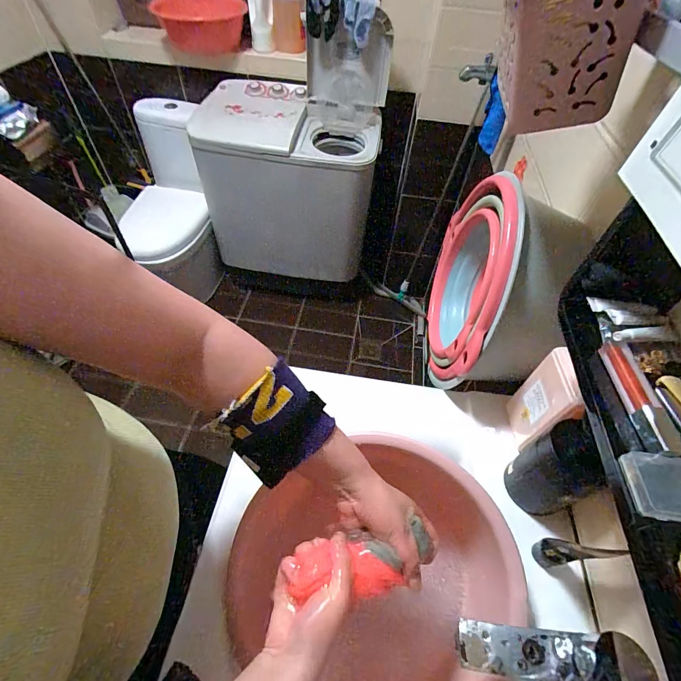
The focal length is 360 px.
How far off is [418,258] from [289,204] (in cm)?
70.1

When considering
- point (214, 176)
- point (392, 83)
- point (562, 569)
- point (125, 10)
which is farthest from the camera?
point (125, 10)

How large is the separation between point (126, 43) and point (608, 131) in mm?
2479

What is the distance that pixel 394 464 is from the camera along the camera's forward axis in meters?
0.59

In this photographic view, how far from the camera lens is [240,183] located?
1562mm

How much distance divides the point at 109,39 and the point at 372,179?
70.64 inches

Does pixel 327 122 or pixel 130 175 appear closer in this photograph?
pixel 327 122

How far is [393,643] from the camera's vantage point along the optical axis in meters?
0.47

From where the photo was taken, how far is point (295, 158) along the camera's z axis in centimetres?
139.9

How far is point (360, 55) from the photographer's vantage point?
1352 mm

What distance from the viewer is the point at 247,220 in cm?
172.7

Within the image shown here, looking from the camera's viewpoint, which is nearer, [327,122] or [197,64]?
[327,122]

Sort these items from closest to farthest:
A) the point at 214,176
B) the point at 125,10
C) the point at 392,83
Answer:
1. the point at 392,83
2. the point at 214,176
3. the point at 125,10

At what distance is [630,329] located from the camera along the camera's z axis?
1.139 ft

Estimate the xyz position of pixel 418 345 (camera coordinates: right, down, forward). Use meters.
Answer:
(0.403, 0.024, 1.835)

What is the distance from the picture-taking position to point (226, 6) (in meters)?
1.66

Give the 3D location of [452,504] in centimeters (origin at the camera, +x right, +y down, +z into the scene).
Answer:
(17.4, 25.3, 55.1)

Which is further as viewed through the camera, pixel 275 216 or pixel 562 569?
pixel 275 216

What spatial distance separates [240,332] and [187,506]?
0.30 metres

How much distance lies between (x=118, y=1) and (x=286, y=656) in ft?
8.53

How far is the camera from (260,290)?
6.562ft

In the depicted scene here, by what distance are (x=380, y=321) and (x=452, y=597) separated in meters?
1.61

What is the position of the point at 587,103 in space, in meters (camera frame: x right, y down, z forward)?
(0.248, -0.239, 0.358)
